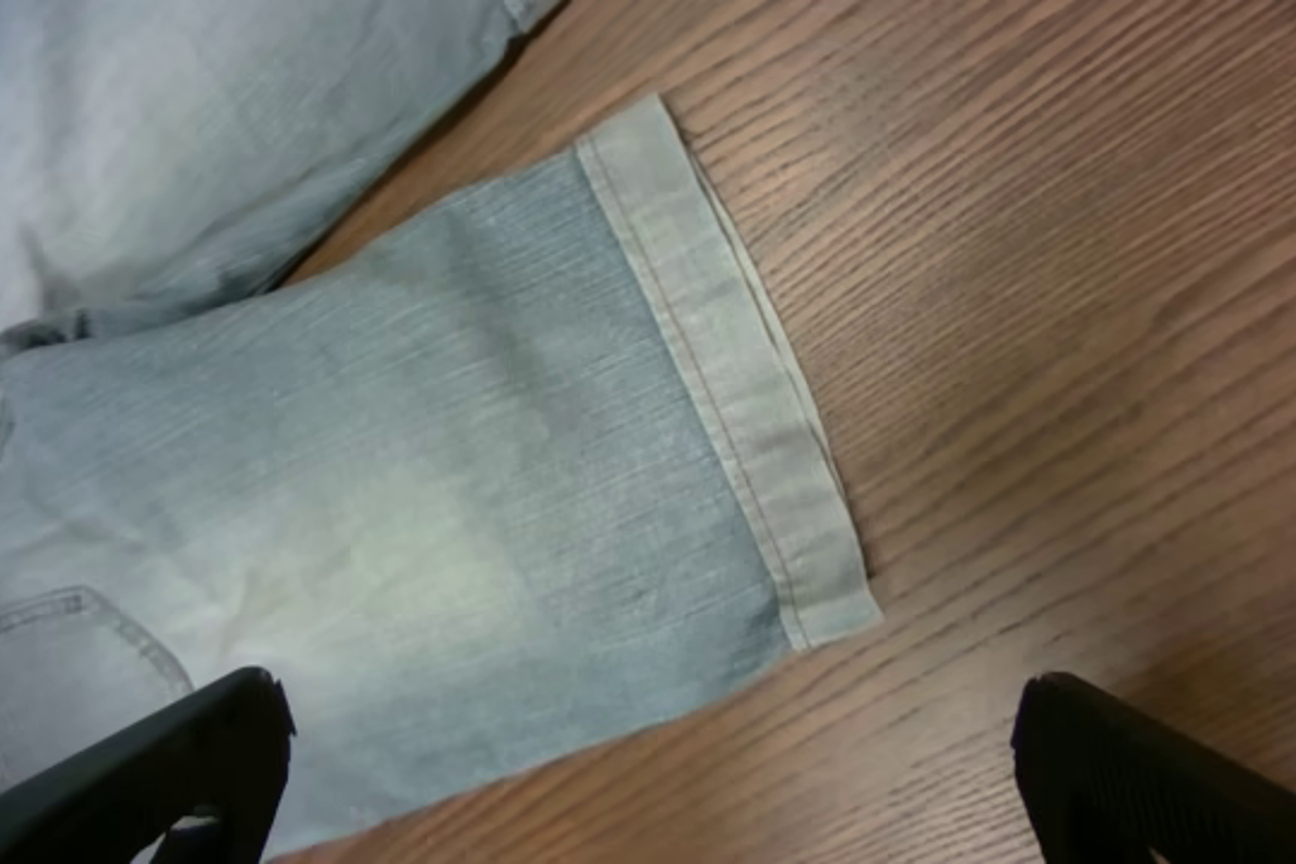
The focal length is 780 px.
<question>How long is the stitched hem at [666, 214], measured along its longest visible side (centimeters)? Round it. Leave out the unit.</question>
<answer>21</answer>
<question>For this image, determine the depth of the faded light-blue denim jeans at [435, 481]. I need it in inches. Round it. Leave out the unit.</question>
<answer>13</answer>
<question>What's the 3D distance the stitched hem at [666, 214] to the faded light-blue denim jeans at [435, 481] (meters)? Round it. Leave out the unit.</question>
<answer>0.14</answer>
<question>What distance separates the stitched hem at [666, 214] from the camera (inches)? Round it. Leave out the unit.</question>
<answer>11</answer>
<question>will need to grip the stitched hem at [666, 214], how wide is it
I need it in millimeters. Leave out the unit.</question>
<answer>38</answer>
